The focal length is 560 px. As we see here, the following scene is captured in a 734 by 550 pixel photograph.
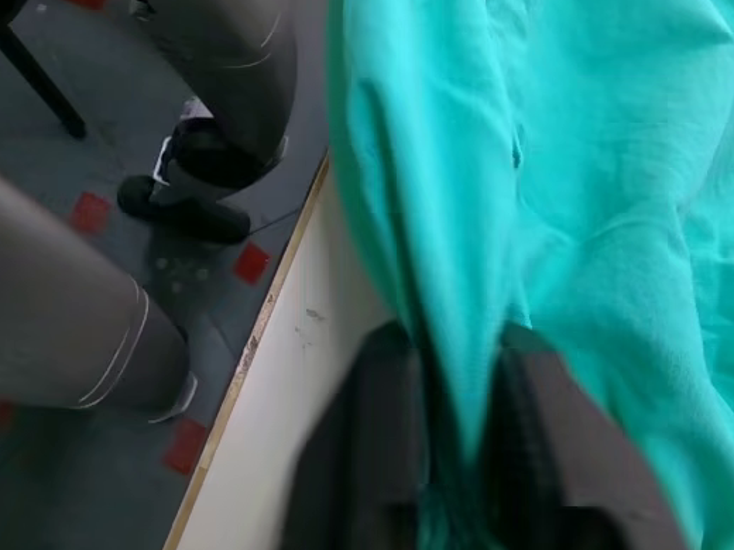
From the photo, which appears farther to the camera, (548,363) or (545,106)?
(545,106)

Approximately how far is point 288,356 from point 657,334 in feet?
0.223

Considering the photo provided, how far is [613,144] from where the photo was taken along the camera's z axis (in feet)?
0.378

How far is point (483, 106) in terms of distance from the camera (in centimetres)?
9.8

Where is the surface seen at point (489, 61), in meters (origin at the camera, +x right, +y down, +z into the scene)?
(0.023, -0.040, 0.103)

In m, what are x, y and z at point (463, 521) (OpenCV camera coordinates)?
(0.014, 0.035, 0.078)

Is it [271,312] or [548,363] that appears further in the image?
[271,312]

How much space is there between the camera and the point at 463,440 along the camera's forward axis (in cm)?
7.7

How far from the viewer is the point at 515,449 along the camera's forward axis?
0.069 m

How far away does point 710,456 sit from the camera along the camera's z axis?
0.091 metres

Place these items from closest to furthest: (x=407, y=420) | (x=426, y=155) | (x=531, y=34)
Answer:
(x=407, y=420)
(x=426, y=155)
(x=531, y=34)

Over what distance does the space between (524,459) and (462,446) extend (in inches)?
0.48

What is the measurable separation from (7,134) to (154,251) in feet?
0.889

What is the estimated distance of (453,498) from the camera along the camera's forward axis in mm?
78

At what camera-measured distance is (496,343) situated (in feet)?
0.260

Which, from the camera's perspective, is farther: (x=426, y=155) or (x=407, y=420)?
(x=426, y=155)

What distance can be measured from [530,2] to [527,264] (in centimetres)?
6.8

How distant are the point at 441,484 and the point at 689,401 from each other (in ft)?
0.153

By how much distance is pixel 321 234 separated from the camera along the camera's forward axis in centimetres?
11.5

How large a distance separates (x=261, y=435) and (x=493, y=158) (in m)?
0.067

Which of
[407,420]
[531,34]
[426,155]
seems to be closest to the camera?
[407,420]

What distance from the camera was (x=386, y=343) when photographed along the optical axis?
0.247ft

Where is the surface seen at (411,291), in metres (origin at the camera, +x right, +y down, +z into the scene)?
(0.007, 0.003, 0.085)
